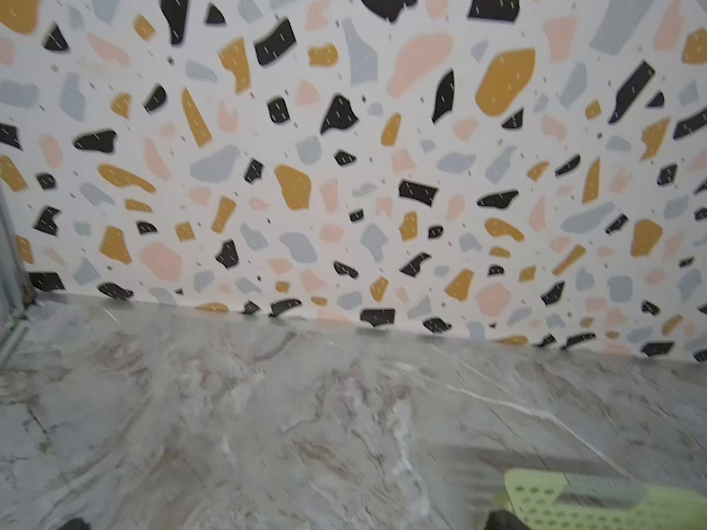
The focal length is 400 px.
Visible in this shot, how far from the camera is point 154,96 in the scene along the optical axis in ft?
1.351

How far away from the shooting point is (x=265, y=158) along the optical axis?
0.473 meters

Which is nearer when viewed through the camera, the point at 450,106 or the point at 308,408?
the point at 308,408

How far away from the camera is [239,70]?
0.420 metres

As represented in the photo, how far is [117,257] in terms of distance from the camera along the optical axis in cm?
49.6

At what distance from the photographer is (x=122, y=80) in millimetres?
397

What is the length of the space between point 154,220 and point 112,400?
212 millimetres

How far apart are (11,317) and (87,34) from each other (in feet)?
1.124

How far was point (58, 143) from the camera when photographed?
411mm

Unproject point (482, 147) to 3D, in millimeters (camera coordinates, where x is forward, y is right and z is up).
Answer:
(525, 149, 128)

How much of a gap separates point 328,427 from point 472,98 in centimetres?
38.3

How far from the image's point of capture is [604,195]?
595mm

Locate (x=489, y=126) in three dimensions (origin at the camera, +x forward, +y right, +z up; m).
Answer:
(0.512, 0.152, 0.148)

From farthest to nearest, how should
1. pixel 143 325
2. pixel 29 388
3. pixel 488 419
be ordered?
pixel 488 419, pixel 143 325, pixel 29 388

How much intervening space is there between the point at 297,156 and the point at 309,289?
189 millimetres

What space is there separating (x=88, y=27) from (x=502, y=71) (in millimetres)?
427

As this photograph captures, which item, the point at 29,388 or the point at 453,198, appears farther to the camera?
the point at 453,198

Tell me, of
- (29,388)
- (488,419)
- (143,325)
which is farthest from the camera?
(488,419)

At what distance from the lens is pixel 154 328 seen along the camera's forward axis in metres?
0.489

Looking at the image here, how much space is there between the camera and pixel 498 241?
0.604 m

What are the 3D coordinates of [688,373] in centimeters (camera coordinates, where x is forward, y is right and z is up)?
(73.0, 53.3, -17.0)

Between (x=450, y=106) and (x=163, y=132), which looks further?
(x=450, y=106)

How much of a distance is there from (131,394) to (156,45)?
0.345 meters
